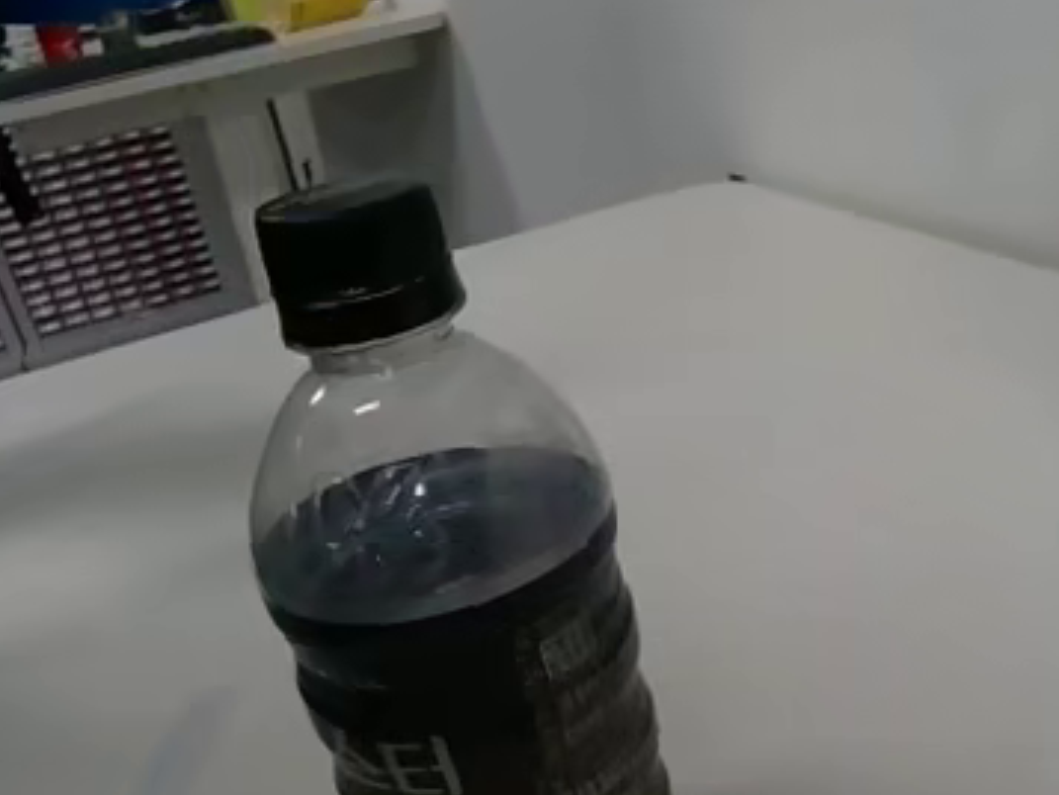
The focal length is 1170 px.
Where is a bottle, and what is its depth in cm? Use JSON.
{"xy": [473, 677], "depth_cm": 20.4}
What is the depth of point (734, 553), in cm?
43.2
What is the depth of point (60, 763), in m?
0.386
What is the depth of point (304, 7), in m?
1.673
